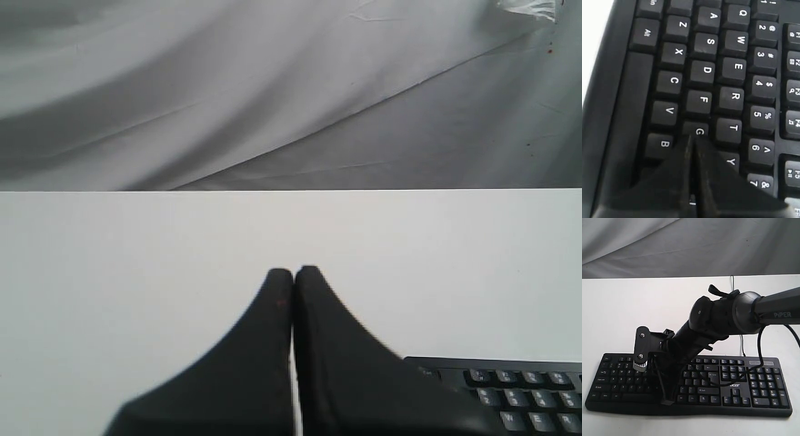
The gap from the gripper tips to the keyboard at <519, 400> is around 25.3 cm.
